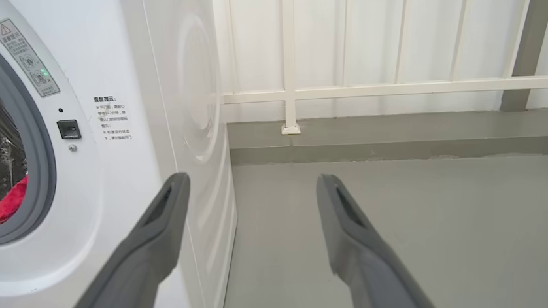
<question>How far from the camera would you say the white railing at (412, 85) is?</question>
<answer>The white railing at (412, 85) sits about 112.9 centimetres away.</answer>
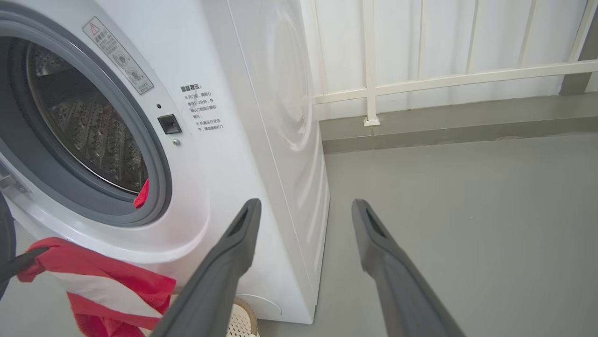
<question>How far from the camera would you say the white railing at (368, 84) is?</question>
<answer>The white railing at (368, 84) sits about 93.6 centimetres away.</answer>
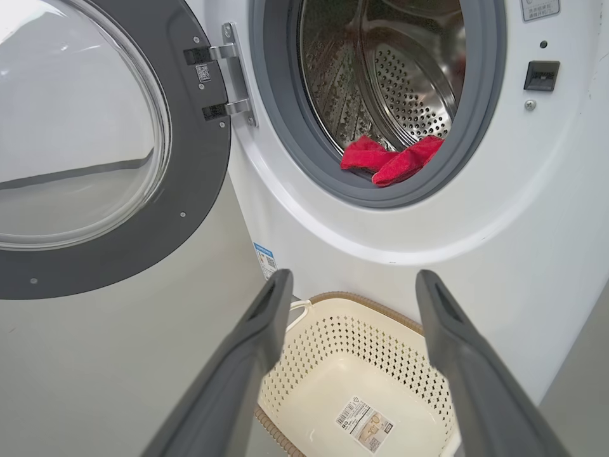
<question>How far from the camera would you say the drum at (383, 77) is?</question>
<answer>The drum at (383, 77) sits about 63.5 centimetres away.</answer>
